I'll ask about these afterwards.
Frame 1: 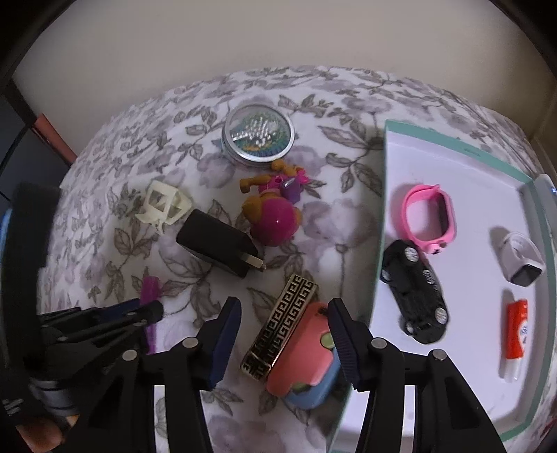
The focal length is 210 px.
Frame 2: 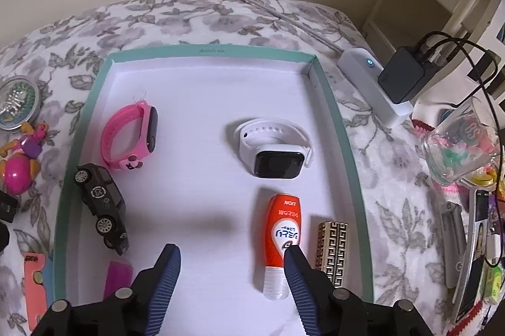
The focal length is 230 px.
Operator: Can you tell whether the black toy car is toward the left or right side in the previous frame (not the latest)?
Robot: right
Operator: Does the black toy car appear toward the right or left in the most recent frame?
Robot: left
